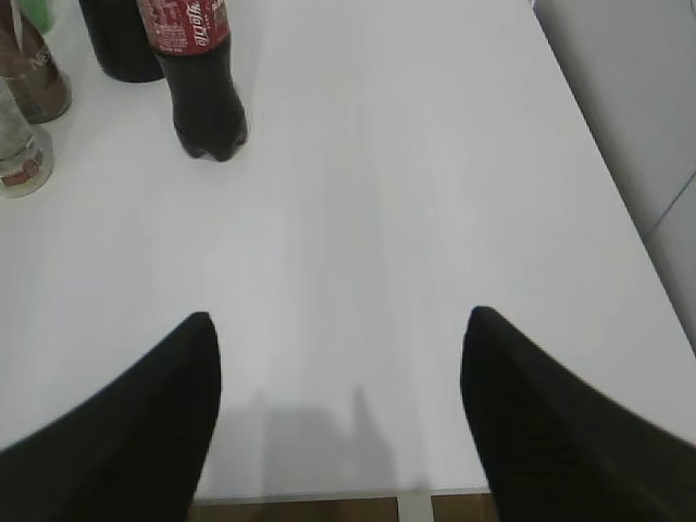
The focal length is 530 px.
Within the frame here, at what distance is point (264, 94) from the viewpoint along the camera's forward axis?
0.518 meters

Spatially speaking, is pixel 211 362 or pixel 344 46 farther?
pixel 344 46

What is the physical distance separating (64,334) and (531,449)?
36.3 cm

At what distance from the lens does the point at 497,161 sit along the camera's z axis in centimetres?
47.3

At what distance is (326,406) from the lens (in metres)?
0.345

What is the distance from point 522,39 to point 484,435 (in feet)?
1.823

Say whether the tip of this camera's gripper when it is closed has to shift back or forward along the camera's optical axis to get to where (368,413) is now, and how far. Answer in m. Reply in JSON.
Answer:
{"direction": "forward", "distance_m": 0.222}

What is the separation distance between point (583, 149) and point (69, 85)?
0.486 m

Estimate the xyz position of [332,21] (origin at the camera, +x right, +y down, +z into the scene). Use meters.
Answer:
(-0.020, -0.242, 0.588)

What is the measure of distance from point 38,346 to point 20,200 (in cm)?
13.8

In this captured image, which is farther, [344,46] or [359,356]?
[344,46]

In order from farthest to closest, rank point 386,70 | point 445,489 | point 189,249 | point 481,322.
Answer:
point 386,70 > point 189,249 > point 445,489 > point 481,322

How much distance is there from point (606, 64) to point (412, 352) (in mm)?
354

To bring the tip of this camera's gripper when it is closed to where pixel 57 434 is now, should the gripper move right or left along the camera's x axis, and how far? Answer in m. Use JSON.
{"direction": "left", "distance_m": 0.039}

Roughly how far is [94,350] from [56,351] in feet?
0.082

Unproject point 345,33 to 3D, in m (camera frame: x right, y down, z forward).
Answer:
(-0.006, -0.224, 0.577)

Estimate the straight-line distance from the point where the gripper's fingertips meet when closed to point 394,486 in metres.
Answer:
0.232

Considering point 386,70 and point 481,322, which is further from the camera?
point 386,70

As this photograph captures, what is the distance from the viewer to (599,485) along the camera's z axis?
2.50 inches

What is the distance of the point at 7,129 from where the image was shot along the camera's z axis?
0.390 metres

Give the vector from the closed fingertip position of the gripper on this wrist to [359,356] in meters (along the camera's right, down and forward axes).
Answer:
(0.007, 0.053, 0.244)

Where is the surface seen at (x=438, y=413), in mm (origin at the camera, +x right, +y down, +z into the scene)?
(57, 111, 344)

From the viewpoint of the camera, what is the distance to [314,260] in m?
0.409

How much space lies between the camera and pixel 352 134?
48.9 cm

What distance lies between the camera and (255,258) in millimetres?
409

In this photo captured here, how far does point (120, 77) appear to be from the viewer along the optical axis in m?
0.521

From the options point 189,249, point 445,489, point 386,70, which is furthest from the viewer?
point 386,70
